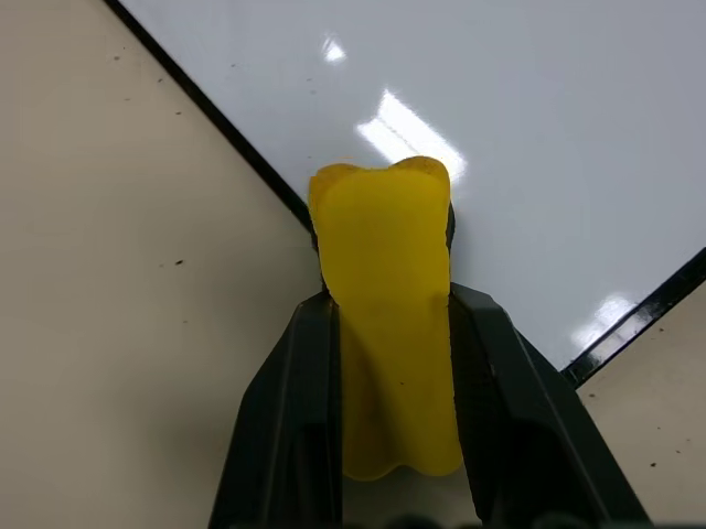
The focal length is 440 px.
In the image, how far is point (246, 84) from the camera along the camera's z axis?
0.13 m

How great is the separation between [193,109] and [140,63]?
2.9 centimetres

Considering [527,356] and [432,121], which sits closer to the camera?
[527,356]

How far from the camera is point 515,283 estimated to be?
0.352 feet

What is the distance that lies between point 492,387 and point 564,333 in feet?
0.16

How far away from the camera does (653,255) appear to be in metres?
0.10

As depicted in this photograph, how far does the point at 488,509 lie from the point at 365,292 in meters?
0.04

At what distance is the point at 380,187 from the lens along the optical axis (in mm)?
92

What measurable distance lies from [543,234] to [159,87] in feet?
0.41

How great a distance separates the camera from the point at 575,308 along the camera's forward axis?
0.10m

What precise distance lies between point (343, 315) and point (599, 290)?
6.2cm

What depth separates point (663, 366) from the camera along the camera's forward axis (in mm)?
101

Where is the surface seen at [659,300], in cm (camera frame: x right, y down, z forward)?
(7.2, 0.8, 10.0)

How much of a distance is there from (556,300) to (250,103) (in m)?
0.10

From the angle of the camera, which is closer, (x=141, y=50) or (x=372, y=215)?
(x=372, y=215)

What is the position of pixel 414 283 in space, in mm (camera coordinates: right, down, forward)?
(14, 4, 90)

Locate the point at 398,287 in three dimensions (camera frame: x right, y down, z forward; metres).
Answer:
(0.011, 0.005, 0.090)

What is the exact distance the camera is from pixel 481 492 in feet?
0.25

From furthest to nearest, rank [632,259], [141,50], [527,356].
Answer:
[141,50] > [632,259] > [527,356]

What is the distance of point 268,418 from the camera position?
0.06 m

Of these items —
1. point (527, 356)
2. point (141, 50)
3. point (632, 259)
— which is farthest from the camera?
point (141, 50)

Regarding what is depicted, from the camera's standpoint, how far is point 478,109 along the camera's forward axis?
0.12 meters

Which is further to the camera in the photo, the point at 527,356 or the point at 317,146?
the point at 317,146
